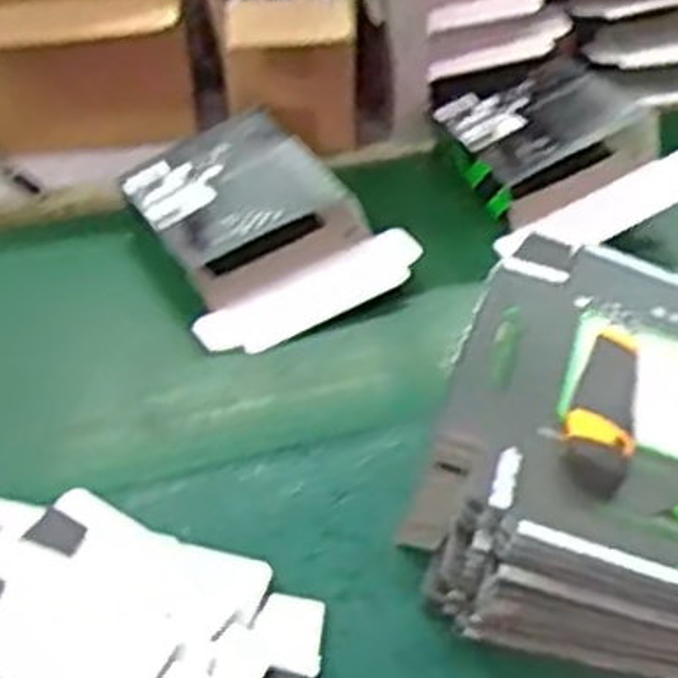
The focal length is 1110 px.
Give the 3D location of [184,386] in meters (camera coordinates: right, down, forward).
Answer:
(-0.126, 0.038, 0.910)

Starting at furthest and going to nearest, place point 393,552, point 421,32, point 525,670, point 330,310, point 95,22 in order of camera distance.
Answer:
point 421,32 > point 95,22 > point 330,310 > point 393,552 > point 525,670

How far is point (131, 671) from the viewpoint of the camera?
62.6cm

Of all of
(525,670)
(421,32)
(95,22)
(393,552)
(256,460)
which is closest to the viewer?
(525,670)

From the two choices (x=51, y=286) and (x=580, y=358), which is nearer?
(x=580, y=358)

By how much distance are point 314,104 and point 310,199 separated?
203mm

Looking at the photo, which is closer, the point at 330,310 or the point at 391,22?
the point at 330,310

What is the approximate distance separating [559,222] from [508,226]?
0.051 meters

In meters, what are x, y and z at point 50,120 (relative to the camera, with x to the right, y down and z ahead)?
(-0.307, -0.233, 1.190)

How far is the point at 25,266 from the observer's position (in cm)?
100.4

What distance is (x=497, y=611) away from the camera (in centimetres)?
63.7

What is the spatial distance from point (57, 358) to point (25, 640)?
387 mm

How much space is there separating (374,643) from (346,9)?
0.650 metres

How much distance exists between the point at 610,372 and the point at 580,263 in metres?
0.106

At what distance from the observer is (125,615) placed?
2.156 ft

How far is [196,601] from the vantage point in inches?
26.16

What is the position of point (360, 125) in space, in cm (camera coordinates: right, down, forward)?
(2.3, -22.8, 118.0)

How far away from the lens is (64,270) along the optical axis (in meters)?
1.005

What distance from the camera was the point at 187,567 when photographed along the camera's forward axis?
68.7cm

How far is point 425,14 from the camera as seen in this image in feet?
3.812

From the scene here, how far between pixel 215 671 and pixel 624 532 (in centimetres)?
24.0

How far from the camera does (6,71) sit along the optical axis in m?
1.101
